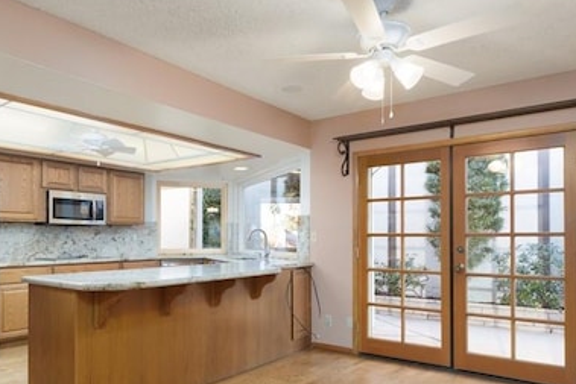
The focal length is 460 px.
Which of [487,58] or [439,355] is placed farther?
[439,355]

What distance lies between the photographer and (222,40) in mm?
2941

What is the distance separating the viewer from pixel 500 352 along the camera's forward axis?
3755 millimetres

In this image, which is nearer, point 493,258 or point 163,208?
point 493,258

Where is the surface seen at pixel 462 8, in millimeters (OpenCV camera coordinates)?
(924, -969, 2645)

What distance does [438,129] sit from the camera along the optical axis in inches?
165

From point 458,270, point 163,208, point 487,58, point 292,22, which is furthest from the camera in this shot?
point 163,208

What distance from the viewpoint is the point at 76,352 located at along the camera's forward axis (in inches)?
99.4

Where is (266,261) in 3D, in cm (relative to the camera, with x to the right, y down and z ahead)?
(-24, 77, 490)

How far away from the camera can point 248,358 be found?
12.7 feet

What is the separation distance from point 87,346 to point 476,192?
3235 millimetres

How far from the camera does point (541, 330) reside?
3634 mm

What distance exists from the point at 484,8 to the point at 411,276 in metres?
2.36

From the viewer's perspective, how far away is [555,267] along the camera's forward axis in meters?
3.63

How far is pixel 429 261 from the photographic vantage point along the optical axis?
13.6 feet

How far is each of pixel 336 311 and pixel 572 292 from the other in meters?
1.99

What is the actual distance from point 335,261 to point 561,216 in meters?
1.96

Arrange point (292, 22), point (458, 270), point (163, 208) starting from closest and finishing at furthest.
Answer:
point (292, 22), point (458, 270), point (163, 208)

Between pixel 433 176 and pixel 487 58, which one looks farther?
pixel 433 176

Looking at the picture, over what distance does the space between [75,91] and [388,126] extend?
2.76 m

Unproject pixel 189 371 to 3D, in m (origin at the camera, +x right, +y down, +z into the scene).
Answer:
(-0.74, 1.35, 3.27)

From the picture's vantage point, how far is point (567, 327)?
3534mm

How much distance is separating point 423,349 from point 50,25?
3789 mm
